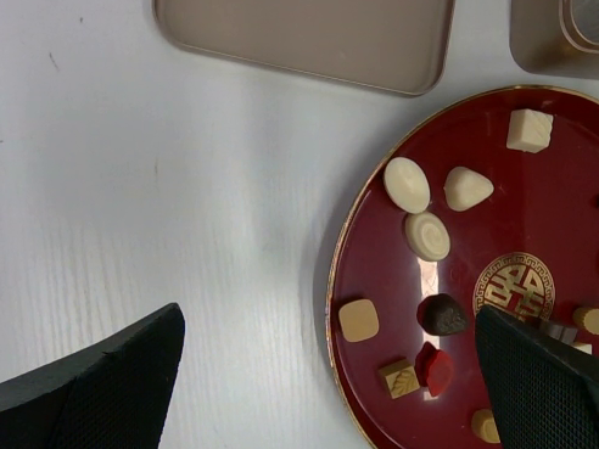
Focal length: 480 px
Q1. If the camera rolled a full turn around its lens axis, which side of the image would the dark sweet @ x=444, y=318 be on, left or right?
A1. right

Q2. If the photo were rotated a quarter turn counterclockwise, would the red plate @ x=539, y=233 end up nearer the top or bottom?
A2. top

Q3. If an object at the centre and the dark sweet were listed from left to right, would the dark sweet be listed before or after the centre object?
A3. after

